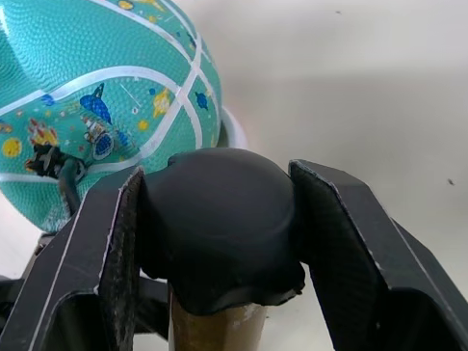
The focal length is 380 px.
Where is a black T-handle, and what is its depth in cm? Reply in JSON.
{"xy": [220, 212], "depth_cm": 7.8}
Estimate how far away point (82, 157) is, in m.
0.198
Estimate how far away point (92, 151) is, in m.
0.193
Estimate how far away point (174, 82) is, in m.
0.185
